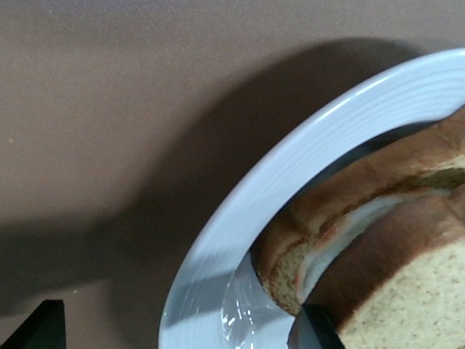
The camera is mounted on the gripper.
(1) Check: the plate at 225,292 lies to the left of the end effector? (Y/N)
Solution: N
